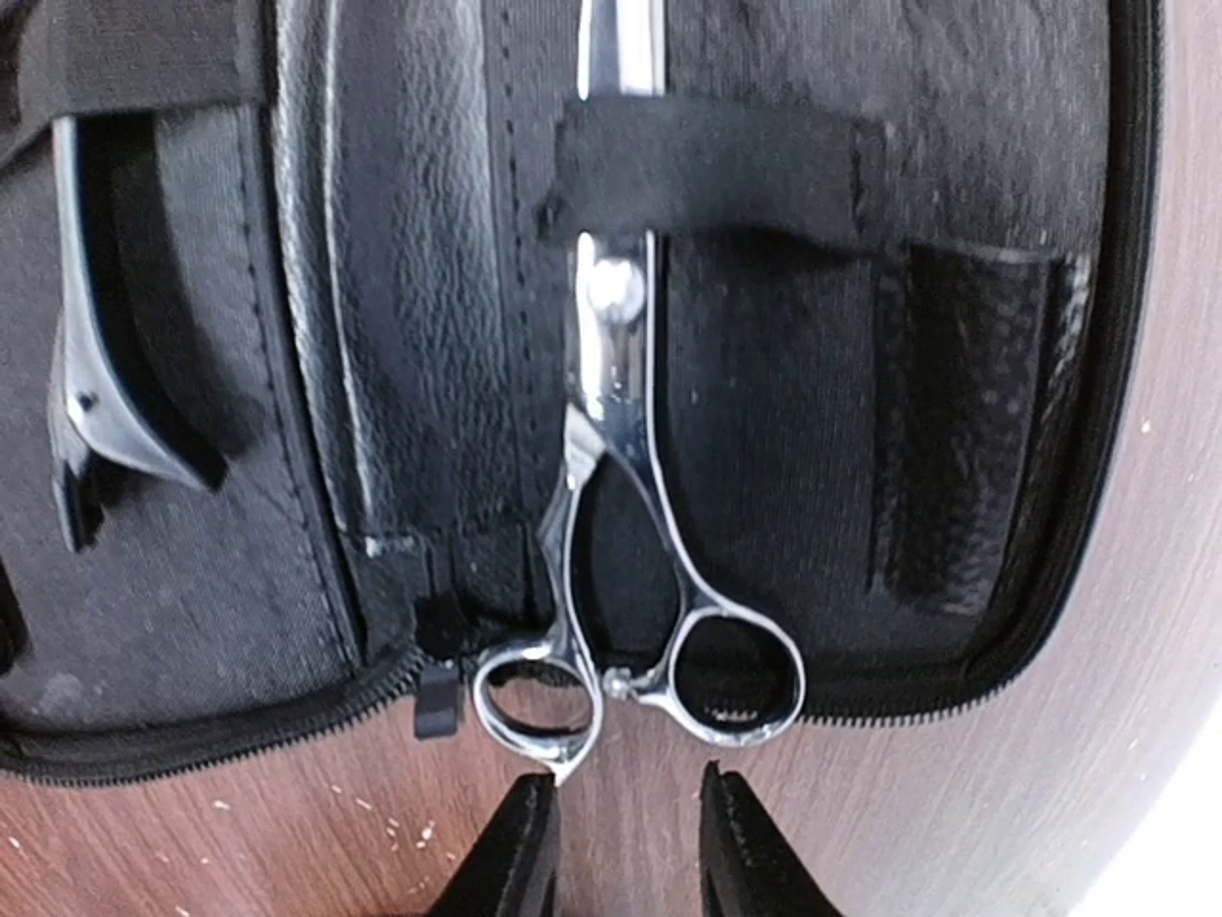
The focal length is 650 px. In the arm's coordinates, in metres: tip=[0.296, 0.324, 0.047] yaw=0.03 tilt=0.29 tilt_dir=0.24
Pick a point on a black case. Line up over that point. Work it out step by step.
Black case: pixel (319, 172)
Where the gripper would land: (581, 675)
Gap right in the picture ≈ -0.034 m
Gap up in the picture ≈ 0.093 m
Picture right, in the arm's axes = (cos(yaw), sin(yaw)) = (cos(0.03), sin(0.03)) = (1.000, 0.030)
Picture up, in the arm's axes = (-sin(yaw), cos(yaw)) = (-0.030, 1.000)
Move = gap right * picture right + gap up * picture up = -0.034 * (1.000, 0.030) + 0.093 * (-0.030, 1.000) = (-0.037, 0.092) m
Goal = tip + move = (0.296, 0.324) + (-0.037, 0.092) = (0.259, 0.416) m
Distance to move = sqrt((-0.037)^2 + 0.092^2) = 0.099 m
Lined up already (within 0.02 m)? 0.099 >= 0.02, so no
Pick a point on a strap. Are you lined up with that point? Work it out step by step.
Strap: pixel (673, 163)
Where the gripper would land: (581, 675)
Gap right in the picture ≈ 0.009 m
Gap up in the picture ≈ 0.091 m
Picture right, in the arm's axes = (cos(yaw), sin(yaw)) = (cos(0.03), sin(0.03)) = (1.000, 0.030)
Picture up, in the arm's axes = (-sin(yaw), cos(yaw)) = (-0.030, 1.000)
Move = gap right * picture right + gap up * picture up = 0.009 * (1.000, 0.030) + 0.091 * (-0.030, 1.000) = (0.006, 0.091) m
Goal = tip + move = (0.296, 0.324) + (0.006, 0.091) = (0.302, 0.415) m
Distance to move = sqrt(0.006^2 + 0.091^2) = 0.091 m
Lined up (within 0.02 m)? 0.091 >= 0.02, so no
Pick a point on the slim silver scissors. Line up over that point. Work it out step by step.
Slim silver scissors: pixel (621, 46)
Where the gripper would land: (581, 675)
Gap right in the picture ≈ 0.004 m
Gap up in the picture ≈ 0.106 m
Picture right, in the arm's axes = (cos(yaw), sin(yaw)) = (cos(0.03), sin(0.03)) = (1.000, 0.030)
Picture up, in the arm's axes = (-sin(yaw), cos(yaw)) = (-0.030, 1.000)
Move = gap right * picture right + gap up * picture up = 0.004 * (1.000, 0.030) + 0.106 * (-0.030, 1.000) = (0.001, 0.106) m
Goal = tip + move = (0.296, 0.324) + (0.001, 0.106) = (0.297, 0.430) m
Distance to move = sqrt(0.001^2 + 0.106^2) = 0.106 m
Lined up already (within 0.02 m)? 0.106 >= 0.02, so no
